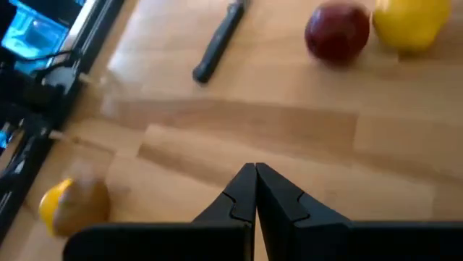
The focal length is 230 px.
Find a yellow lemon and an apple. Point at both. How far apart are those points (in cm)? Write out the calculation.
Yellow lemon: at (409, 20), depth: about 15.5 cm
Apple: at (338, 25), depth: about 17.2 cm
Gap in the image plane: about 4.1 cm
Depth gap = 17.2 - 15.5 = 1.7 cm
Distance = sqrt(gap in the image plane^2 + depth gap^2) = sqrt(4.1^2 + 1.7^2) = 4.4 cm
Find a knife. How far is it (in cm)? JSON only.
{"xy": [203, 72], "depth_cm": 26.4}
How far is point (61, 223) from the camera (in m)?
0.239
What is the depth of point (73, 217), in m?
0.239
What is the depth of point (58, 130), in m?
0.399
